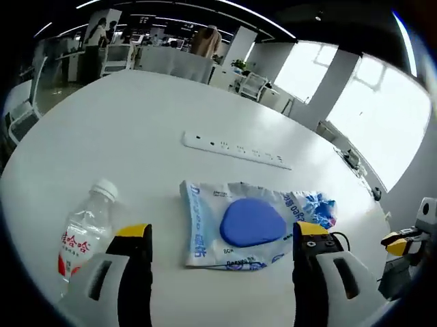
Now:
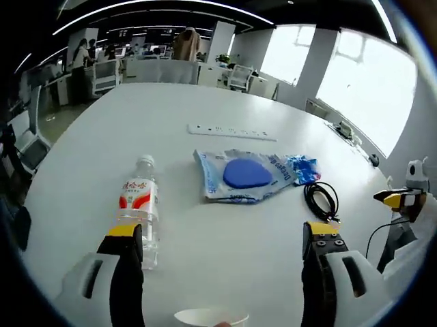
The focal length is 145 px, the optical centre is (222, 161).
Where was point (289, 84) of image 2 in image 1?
[301, 102]
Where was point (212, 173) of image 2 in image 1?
[205, 221]
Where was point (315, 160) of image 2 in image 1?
[333, 201]
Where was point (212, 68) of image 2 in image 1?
[225, 72]
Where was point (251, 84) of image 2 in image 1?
[263, 95]
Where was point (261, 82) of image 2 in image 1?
[273, 95]
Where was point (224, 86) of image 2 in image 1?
[236, 92]
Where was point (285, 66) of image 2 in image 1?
[300, 82]
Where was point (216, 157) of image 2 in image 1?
[215, 192]
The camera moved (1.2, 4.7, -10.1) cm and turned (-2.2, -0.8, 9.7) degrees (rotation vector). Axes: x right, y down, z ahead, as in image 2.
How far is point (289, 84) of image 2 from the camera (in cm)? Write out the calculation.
Same point in image 1: (301, 102)
Lens distortion: too large to triangulate
Estimated depth ≈ 274.8 cm
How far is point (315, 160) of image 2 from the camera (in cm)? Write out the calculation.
Same point in image 1: (333, 201)
Lens distortion: too large to triangulate
Estimated depth ≈ 36.9 cm
